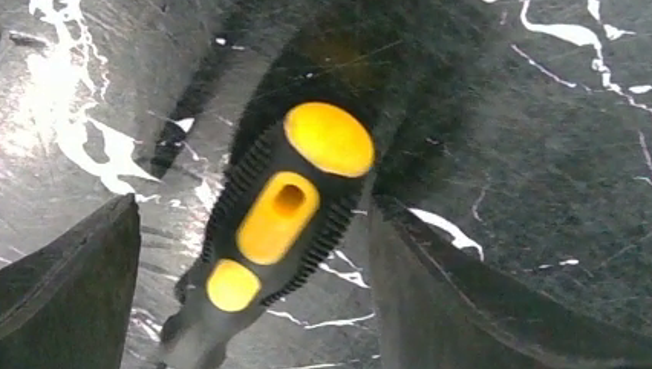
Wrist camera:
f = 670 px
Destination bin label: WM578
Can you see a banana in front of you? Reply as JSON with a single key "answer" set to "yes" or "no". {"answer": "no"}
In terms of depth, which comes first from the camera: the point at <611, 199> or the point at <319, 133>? the point at <319, 133>
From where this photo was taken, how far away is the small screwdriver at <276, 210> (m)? 0.124 m
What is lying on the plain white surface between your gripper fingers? The surface isn't plain white but dark with white veins, and a tool with a ridged handle is lying on it.
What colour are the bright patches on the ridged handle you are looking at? Yellow
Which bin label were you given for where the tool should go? The tool should go to the bin labelled WM578.
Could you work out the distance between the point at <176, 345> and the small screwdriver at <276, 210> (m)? 0.053 m
